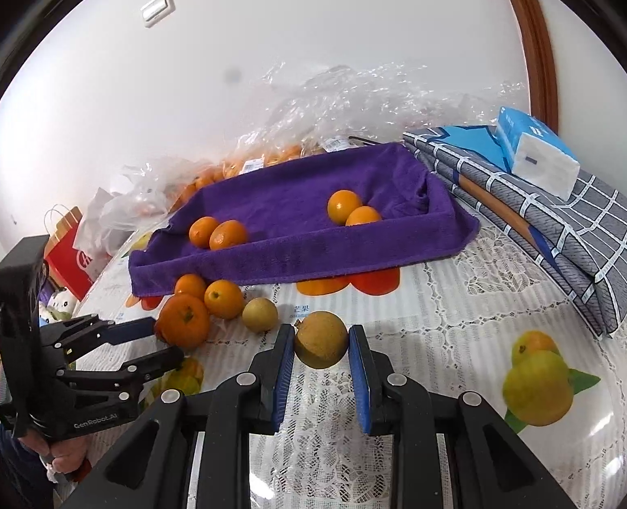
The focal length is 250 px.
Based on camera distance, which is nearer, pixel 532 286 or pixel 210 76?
pixel 532 286

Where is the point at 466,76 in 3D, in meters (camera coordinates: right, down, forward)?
(0.311, -0.377, 0.347)

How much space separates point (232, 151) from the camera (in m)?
0.495

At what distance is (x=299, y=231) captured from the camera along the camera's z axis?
25.4 centimetres

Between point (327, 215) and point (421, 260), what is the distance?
115mm

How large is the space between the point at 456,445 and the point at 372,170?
0.303 meters

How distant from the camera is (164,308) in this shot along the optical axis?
16.4 cm

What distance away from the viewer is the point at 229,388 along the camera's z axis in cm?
7.0

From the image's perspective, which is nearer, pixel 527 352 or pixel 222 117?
pixel 527 352

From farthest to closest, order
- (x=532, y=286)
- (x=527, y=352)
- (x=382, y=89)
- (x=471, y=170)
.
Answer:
(x=382, y=89) → (x=471, y=170) → (x=532, y=286) → (x=527, y=352)

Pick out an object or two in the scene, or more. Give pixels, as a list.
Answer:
- tissue pack (536,154)
- lace cloth (458,336)
- light switch (158,8)

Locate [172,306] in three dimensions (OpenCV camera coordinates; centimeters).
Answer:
(-10.5, 3.7, 16.1)

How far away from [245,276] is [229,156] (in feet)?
1.252

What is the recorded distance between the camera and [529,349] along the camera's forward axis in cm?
10.2

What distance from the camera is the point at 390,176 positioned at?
28.6cm

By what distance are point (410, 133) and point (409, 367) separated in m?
0.290

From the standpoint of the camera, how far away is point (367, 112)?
39.9 cm

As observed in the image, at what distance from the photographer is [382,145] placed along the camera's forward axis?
0.322 meters
